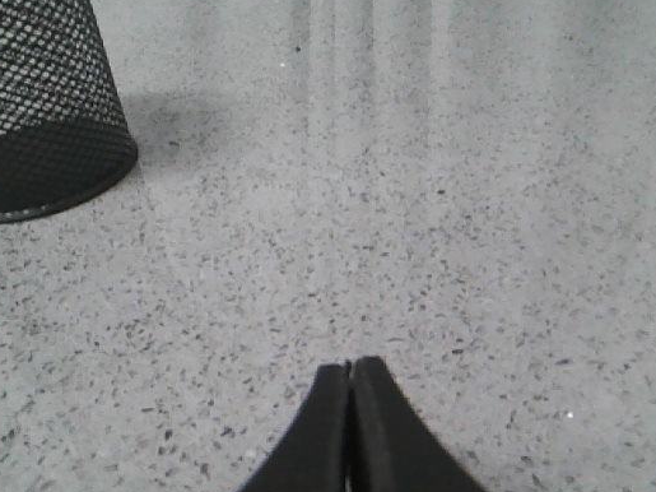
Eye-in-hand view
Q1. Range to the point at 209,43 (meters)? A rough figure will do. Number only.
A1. 0.40

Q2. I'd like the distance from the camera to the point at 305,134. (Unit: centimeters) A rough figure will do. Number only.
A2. 29

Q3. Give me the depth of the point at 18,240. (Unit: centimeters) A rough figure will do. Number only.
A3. 24

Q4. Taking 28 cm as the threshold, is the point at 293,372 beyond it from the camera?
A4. nope

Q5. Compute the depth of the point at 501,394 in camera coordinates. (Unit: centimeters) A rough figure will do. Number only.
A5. 17

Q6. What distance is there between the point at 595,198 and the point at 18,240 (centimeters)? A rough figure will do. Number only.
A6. 22

